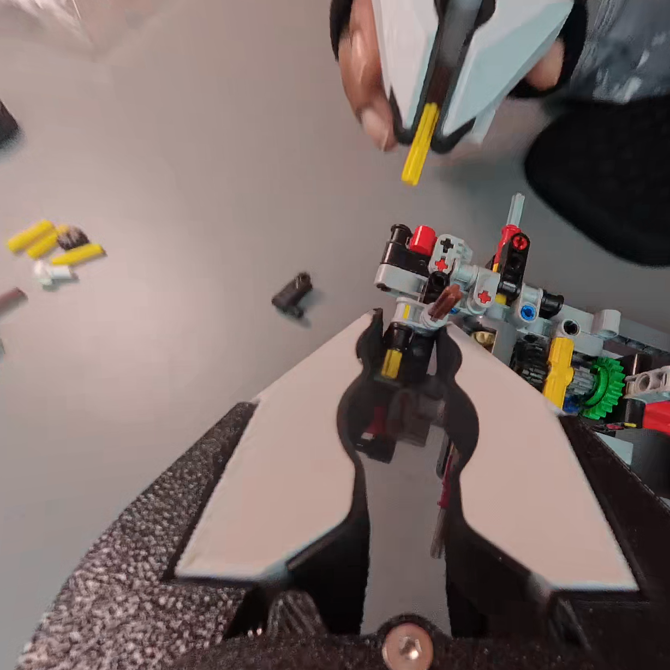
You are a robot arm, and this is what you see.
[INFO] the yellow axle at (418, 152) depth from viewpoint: 4.8 inches
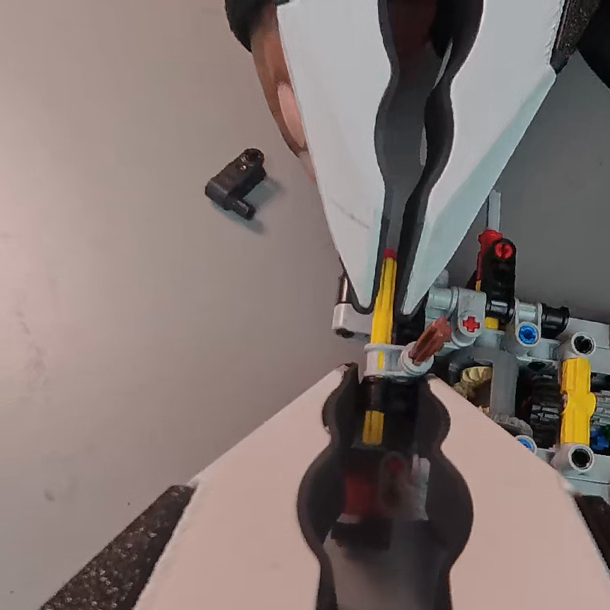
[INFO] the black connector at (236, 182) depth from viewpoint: 8.1 inches
